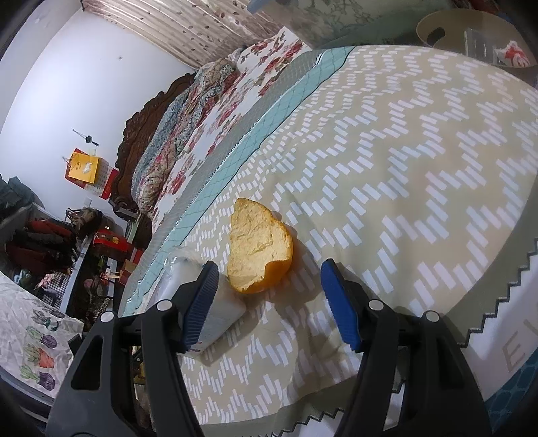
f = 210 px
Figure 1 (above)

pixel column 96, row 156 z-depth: 160.2 cm
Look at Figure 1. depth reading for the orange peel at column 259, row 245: 14.7 cm
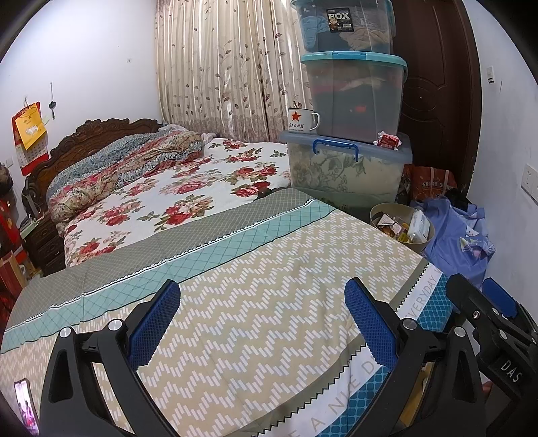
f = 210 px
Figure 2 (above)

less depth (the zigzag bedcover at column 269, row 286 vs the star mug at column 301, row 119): the zigzag bedcover
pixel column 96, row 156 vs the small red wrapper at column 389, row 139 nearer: the small red wrapper at column 389, row 139
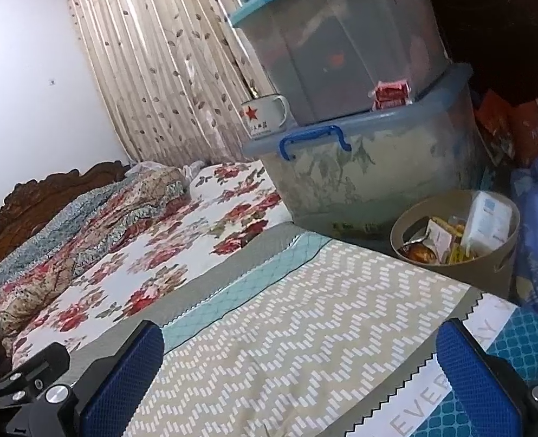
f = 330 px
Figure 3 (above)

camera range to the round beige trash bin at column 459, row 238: 43.4 cm
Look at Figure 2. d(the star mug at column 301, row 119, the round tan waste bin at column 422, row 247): 54.9 cm
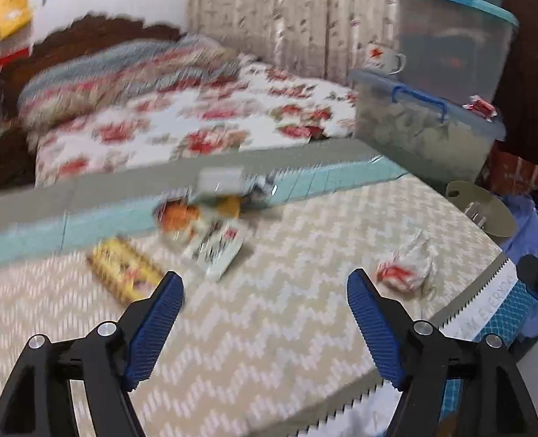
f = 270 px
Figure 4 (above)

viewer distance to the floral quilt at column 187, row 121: 92.2 cm
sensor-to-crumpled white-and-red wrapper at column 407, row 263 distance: 27.3 cm
